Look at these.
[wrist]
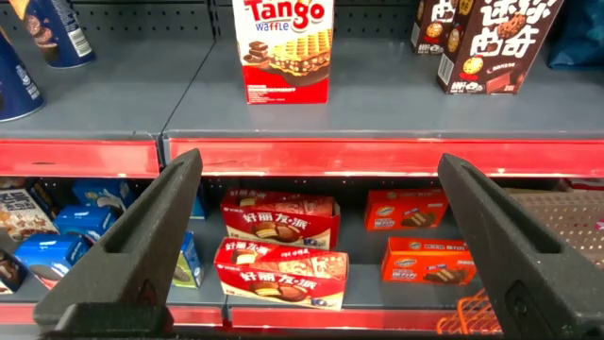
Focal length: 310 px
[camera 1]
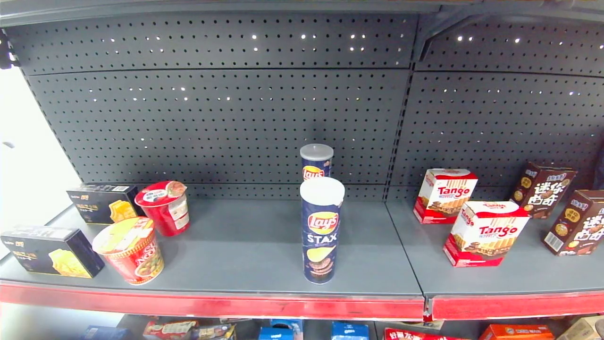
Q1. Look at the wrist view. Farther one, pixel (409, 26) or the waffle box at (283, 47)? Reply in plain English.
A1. I think pixel (409, 26).

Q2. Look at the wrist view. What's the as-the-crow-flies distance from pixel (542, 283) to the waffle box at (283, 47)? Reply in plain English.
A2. I'd say 12.0 inches.

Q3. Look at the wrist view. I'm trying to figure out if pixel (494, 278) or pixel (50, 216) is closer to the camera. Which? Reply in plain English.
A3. It looks like pixel (494, 278) is nearer.

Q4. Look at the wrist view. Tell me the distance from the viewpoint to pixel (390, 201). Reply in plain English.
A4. Looks like 26.3 inches.

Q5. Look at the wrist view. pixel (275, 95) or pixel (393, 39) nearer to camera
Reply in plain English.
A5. That's pixel (275, 95).

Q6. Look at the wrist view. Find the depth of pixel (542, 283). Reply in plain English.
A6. The depth is 2.7 inches.

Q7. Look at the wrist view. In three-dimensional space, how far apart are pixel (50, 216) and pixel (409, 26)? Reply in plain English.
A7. roughly 32.5 inches

